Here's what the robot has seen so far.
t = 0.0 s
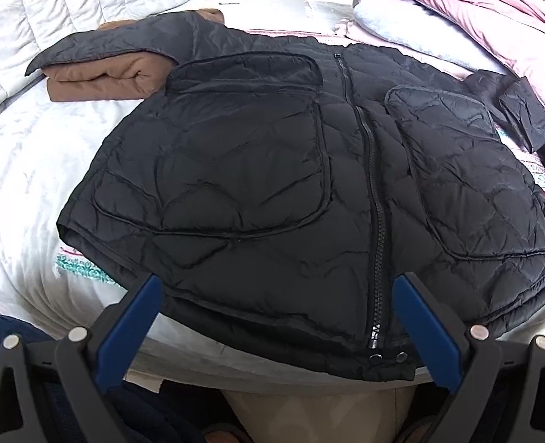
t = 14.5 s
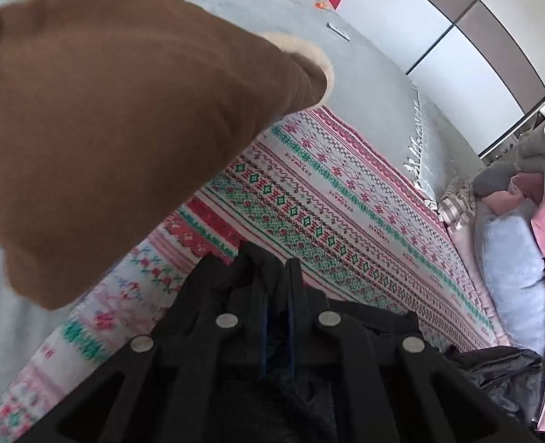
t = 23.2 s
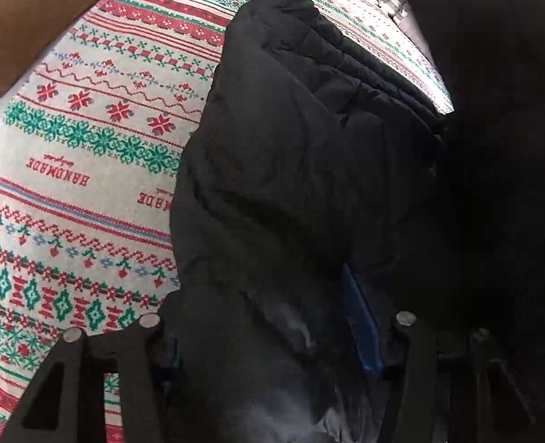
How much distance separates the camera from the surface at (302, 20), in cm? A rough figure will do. 17 centimeters
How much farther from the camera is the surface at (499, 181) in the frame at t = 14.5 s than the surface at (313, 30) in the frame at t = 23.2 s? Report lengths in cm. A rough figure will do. 20 centimeters
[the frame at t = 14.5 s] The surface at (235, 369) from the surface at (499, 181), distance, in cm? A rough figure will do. 54 centimeters
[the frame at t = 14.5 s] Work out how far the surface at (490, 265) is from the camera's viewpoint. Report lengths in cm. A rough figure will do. 33 centimeters
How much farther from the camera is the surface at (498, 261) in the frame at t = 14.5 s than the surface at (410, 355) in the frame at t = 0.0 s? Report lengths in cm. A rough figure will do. 17 centimeters
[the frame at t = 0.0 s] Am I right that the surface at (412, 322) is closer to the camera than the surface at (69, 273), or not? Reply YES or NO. YES
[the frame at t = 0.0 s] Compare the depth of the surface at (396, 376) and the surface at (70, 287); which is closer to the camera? The surface at (396, 376)
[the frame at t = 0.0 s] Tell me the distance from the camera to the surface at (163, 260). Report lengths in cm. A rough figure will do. 19 centimeters
